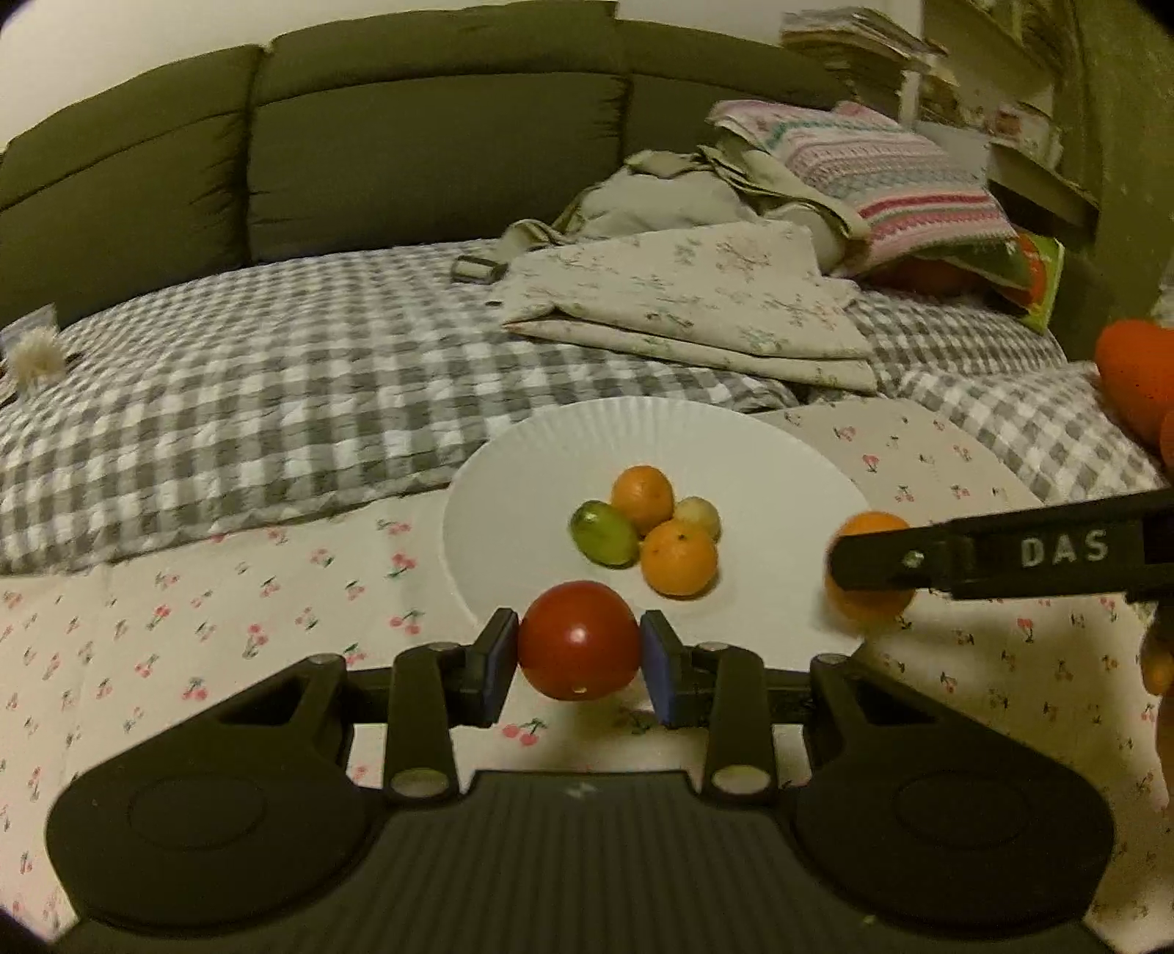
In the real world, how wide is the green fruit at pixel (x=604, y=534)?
Approx. 27 mm
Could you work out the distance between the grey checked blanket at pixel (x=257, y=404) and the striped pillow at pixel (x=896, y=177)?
Approx. 683 mm
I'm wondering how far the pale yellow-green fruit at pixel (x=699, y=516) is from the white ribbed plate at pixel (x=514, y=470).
Approx. 99 mm
